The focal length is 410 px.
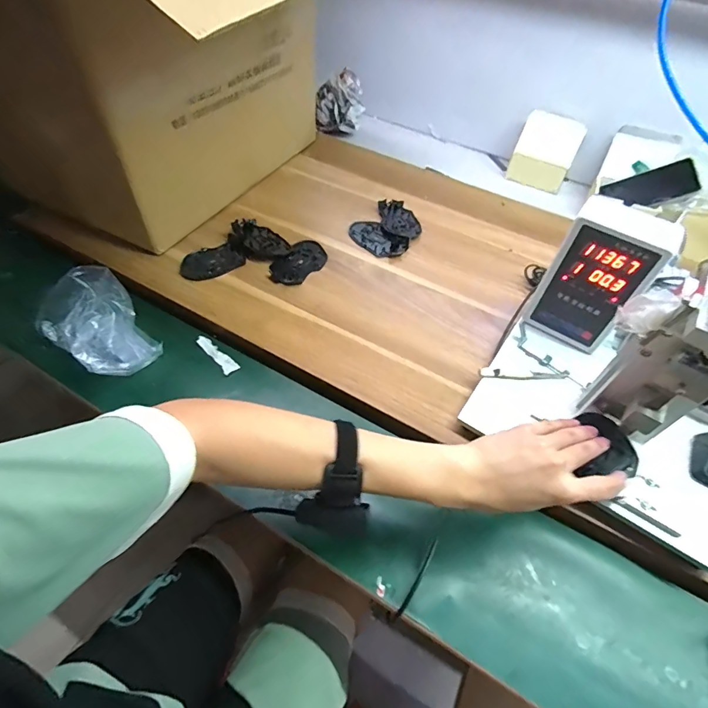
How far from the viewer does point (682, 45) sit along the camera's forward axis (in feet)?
2.465

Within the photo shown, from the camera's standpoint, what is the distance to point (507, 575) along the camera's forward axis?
0.449 meters

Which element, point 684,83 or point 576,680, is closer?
point 576,680

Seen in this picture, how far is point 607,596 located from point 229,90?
2.768 ft

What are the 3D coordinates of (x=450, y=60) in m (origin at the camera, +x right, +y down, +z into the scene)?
(0.231, -0.700, 0.988)

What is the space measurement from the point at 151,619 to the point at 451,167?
42.82 inches

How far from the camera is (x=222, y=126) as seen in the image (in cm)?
67.8

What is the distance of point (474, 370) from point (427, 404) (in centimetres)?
8.9

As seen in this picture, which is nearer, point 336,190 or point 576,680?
point 576,680

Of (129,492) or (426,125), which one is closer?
(129,492)

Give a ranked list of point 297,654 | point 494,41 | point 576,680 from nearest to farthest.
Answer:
point 576,680
point 297,654
point 494,41

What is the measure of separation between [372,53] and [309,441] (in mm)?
972

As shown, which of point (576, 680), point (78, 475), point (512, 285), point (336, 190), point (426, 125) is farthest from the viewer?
point (426, 125)

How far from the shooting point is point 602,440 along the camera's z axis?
0.425 m

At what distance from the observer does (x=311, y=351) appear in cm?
59.2

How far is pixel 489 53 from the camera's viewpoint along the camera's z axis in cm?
96.8

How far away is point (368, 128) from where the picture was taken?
104.7 cm

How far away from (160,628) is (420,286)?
2.022ft

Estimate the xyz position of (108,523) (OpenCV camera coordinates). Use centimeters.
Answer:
(-16.4, 11.3, 27.6)

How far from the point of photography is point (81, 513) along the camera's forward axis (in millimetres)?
261

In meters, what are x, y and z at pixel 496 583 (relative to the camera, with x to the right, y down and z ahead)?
(0.154, 0.246, 0.444)

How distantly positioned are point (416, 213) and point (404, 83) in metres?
0.453

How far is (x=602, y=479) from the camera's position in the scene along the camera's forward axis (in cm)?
36.7
